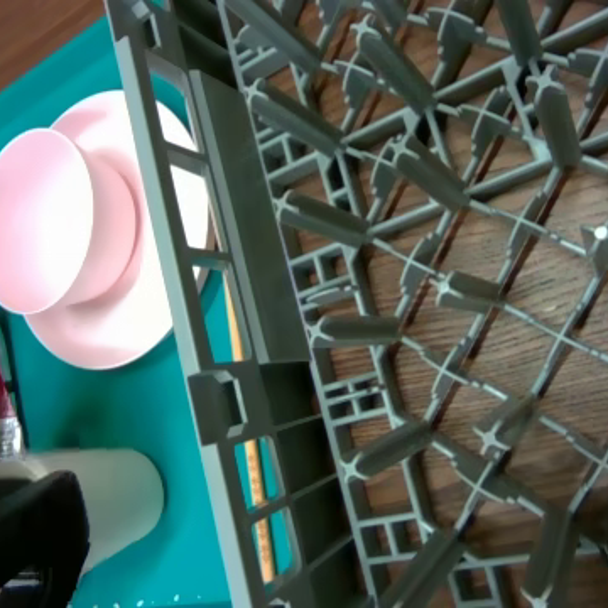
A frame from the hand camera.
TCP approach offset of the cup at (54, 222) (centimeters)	29
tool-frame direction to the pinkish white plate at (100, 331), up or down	down
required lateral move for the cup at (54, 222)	left
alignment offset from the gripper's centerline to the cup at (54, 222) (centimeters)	20 to the left, 3 down
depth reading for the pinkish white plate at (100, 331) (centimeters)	38
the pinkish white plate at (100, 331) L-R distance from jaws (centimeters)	17 to the left
